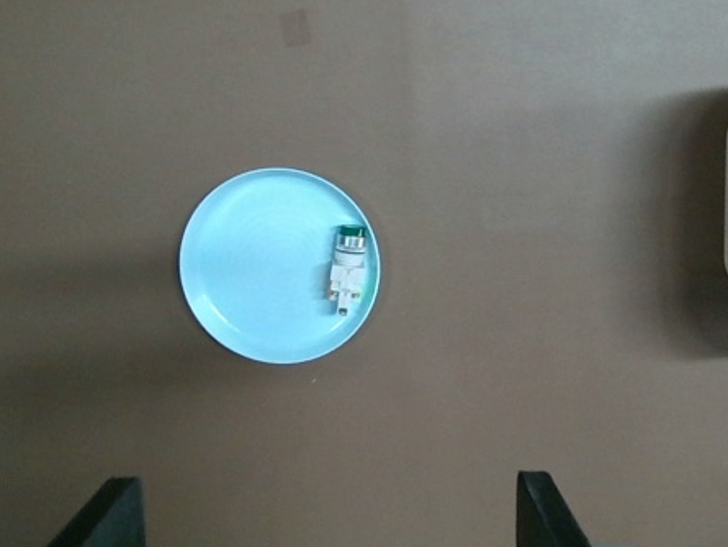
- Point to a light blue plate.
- column 244, row 274
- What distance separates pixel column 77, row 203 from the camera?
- ~59.3 centimeters
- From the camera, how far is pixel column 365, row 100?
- ~56.7 centimeters
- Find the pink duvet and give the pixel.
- I don't see the pink duvet anywhere in the frame.
